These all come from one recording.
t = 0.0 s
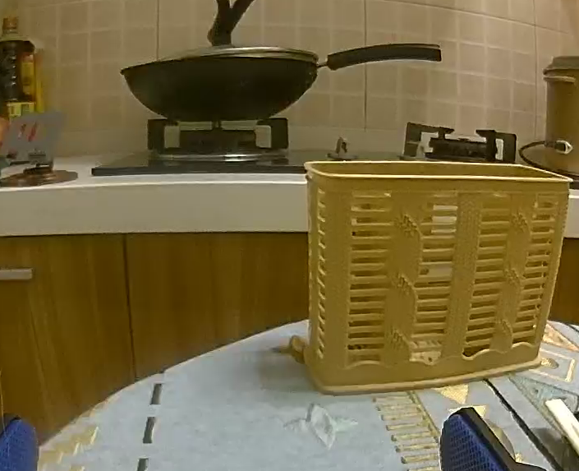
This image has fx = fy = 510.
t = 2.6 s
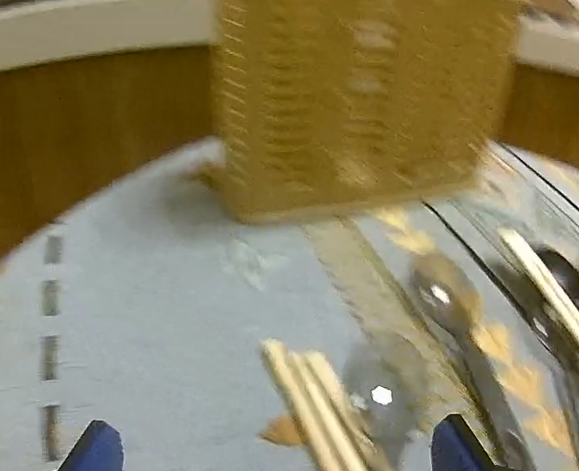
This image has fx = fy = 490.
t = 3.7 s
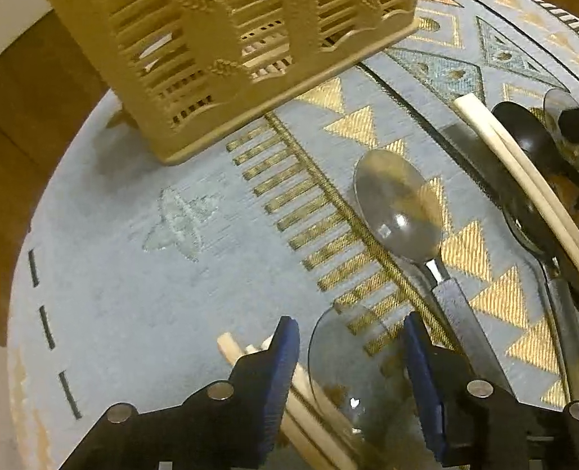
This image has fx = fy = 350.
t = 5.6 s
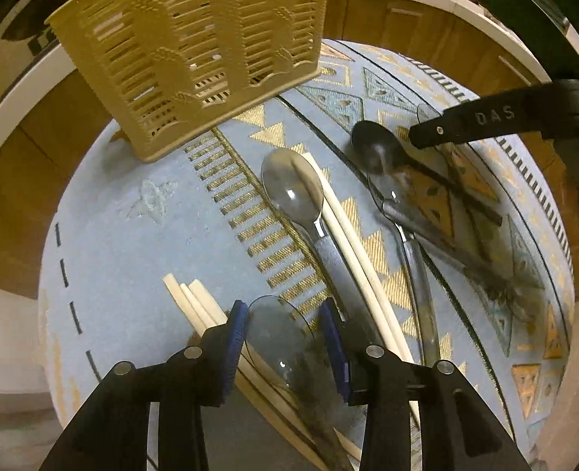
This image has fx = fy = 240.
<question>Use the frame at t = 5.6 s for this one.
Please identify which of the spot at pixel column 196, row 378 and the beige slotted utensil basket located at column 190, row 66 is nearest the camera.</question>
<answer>the spot at pixel column 196, row 378</answer>
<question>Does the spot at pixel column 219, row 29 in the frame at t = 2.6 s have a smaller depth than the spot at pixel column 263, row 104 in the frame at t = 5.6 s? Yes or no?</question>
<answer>no</answer>
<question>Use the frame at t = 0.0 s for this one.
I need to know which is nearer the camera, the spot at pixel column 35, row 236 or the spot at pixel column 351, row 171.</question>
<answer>the spot at pixel column 351, row 171</answer>
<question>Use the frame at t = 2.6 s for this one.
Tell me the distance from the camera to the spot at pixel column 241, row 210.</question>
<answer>roughly 11.2 inches</answer>
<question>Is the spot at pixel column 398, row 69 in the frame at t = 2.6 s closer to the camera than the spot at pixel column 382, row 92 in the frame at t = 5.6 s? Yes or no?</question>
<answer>no</answer>
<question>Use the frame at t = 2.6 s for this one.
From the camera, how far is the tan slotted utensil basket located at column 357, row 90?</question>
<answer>roughly 10.1 inches</answer>
